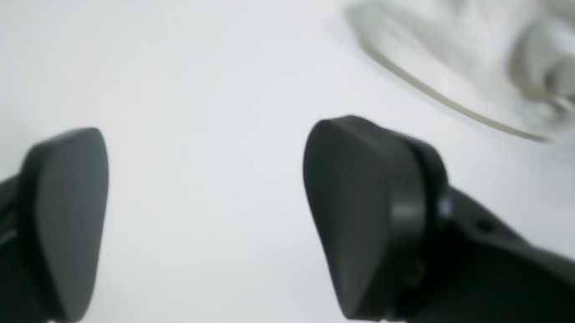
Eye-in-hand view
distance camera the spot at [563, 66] 309 mm
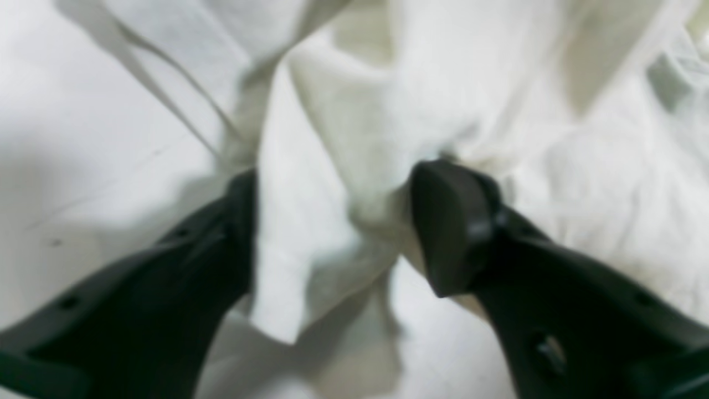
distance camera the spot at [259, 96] 116 mm
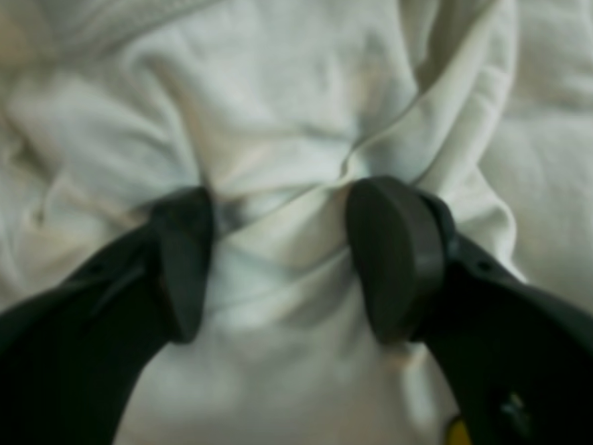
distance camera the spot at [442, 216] 83 mm
